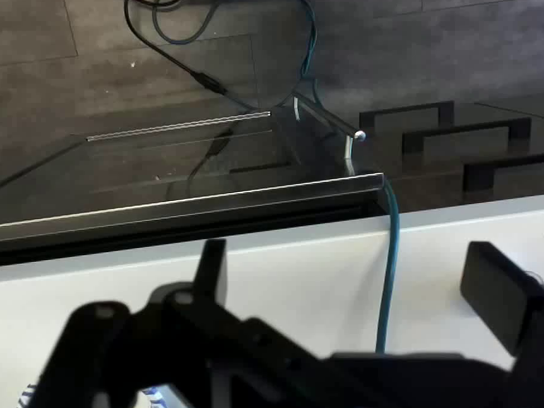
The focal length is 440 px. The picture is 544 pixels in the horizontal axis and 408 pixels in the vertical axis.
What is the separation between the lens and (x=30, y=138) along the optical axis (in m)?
1.264

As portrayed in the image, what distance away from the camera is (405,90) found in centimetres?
128.1

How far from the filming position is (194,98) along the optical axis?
125.4 centimetres

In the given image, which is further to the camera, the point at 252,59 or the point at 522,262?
the point at 252,59

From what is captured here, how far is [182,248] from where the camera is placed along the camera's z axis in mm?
448

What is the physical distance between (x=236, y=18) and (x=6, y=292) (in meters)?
0.976

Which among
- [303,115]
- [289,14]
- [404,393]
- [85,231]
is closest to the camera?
[404,393]

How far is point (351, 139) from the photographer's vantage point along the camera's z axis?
0.539m

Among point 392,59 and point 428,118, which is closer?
point 428,118

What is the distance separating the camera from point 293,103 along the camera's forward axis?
1.113 m

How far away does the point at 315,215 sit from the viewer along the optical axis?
1.630 ft

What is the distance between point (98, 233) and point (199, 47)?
0.868 metres

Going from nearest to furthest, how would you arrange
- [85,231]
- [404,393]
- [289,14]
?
[404,393]
[85,231]
[289,14]

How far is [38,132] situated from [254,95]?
632mm

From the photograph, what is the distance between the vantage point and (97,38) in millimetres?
1187

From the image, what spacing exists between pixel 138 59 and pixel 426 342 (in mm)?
1060

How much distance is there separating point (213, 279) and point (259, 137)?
2.389ft

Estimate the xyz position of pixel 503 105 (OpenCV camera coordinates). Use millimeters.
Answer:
(637, -271, 1237)

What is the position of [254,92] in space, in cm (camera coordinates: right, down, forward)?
(-4.9, -31.5, 125.7)

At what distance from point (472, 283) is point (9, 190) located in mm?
653

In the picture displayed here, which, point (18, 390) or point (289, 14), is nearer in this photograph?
point (18, 390)

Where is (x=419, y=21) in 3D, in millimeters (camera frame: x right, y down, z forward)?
(398, -495, 1216)

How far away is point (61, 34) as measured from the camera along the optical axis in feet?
3.867
